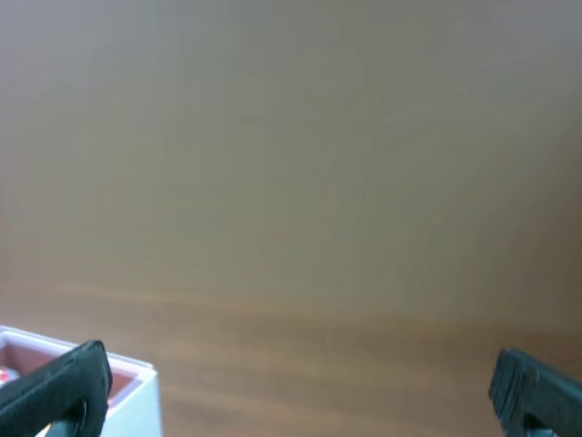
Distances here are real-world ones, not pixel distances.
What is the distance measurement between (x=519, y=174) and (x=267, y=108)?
0.372 metres

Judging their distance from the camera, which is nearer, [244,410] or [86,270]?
[244,410]

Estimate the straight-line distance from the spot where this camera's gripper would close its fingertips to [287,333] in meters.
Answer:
0.504

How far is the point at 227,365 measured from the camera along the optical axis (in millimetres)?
501

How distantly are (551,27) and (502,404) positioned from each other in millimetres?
559

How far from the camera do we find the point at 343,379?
47.6 cm

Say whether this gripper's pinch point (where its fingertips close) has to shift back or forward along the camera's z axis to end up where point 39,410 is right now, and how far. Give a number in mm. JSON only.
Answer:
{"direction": "back", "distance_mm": 23}

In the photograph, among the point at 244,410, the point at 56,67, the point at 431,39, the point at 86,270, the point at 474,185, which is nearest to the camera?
the point at 244,410

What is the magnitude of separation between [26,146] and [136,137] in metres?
0.210

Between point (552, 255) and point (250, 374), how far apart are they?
0.457m

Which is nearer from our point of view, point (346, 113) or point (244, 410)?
point (244, 410)

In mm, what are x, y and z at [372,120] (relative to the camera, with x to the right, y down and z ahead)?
(118, -140, 558)

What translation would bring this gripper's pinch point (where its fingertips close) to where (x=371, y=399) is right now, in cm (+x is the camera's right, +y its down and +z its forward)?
(8.7, 17.0, 34.4)

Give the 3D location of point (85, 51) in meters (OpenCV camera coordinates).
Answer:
(-0.318, -0.259, 0.620)

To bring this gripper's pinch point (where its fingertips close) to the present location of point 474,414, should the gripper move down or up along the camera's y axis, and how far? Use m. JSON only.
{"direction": "down", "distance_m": 0.177}

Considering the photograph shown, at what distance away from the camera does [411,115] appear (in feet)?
1.789

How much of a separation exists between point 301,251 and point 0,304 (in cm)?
50.7

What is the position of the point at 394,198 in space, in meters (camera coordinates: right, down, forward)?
(0.155, -0.030, 0.580)

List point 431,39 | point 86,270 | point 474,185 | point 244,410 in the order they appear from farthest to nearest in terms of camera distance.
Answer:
point 86,270 → point 474,185 → point 431,39 → point 244,410

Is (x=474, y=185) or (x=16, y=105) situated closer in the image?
(x=474, y=185)

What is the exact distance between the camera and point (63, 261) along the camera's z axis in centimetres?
73.2

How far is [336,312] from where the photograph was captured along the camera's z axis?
646 millimetres

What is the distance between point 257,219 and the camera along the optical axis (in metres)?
0.634

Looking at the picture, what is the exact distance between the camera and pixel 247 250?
65.1cm

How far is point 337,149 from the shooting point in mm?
579

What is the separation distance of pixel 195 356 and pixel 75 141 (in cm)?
41.2

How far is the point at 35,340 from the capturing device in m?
0.393
